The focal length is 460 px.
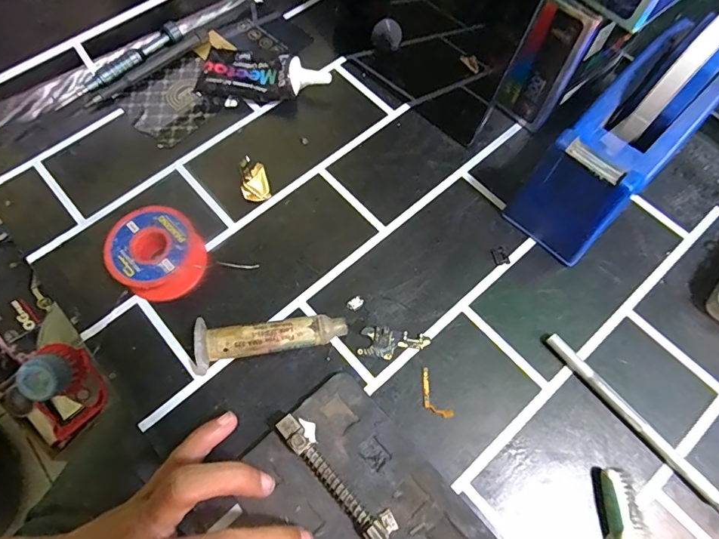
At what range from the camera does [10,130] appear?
33.5 cm

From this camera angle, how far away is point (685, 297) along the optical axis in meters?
0.302

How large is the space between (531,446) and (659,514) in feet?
0.231

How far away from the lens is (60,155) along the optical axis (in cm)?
33.2

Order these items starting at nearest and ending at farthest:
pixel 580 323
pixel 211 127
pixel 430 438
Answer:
pixel 430 438 → pixel 580 323 → pixel 211 127

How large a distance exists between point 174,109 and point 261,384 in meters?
0.224

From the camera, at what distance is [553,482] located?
0.256 m

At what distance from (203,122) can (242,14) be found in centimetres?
12.7

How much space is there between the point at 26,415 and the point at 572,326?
0.990 metres

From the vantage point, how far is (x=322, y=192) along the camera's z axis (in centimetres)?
32.7

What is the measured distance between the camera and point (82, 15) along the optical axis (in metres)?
0.325

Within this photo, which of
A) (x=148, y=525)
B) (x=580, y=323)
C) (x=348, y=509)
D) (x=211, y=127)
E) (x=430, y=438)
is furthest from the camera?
(x=211, y=127)

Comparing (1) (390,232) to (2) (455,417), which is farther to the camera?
(1) (390,232)

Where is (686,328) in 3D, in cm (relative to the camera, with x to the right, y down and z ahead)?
(20.5, 3.7, 29.4)

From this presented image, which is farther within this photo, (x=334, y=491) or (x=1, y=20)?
(x=1, y=20)

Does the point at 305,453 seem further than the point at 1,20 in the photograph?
No

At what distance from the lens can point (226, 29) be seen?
0.403 metres

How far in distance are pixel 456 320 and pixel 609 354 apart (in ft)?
0.312

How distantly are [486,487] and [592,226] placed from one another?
0.530 ft

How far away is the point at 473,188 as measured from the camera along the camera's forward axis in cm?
33.3

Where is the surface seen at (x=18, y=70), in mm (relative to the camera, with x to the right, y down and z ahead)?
(-242, -141, 322)

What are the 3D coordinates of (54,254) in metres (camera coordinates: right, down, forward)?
(-0.204, -0.010, 0.303)

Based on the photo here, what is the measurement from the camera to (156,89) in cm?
35.9
